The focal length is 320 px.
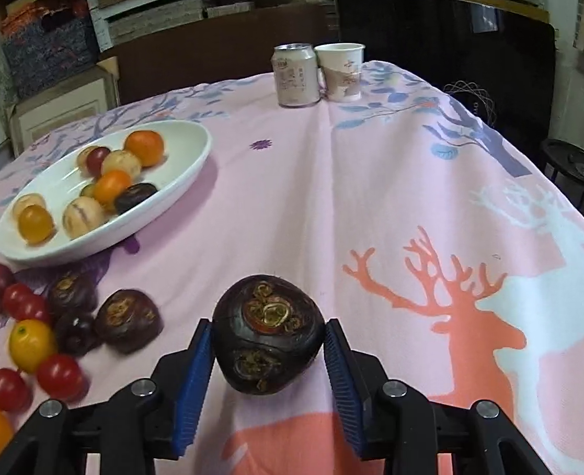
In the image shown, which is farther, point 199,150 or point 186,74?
point 186,74

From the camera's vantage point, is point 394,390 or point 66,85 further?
point 66,85

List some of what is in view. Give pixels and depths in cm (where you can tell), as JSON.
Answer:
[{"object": "paper cup", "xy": [342, 70], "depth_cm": 41.2}, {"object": "drink can", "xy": [296, 75], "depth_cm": 41.1}, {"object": "dark brown water chestnut", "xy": [268, 334]}]

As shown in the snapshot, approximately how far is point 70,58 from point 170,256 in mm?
1443

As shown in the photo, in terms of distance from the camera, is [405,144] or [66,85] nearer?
[405,144]

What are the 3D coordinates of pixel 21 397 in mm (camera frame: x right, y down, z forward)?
(-164, 97, 126)

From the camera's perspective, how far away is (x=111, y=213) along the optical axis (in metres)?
0.26

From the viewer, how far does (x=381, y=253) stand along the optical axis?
0.19 metres

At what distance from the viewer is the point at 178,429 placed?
6.1 centimetres

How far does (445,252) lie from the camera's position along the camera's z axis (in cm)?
19.7

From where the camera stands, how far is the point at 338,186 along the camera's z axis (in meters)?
0.27

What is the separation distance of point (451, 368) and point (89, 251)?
25.0cm

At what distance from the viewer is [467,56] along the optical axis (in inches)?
37.20

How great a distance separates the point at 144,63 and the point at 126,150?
3.243 feet

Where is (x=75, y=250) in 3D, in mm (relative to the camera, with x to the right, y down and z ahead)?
(-157, 9, 197)

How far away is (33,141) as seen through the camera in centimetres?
107.2

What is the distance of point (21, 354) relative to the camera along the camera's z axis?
0.437 feet

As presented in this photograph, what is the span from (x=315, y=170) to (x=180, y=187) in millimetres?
122
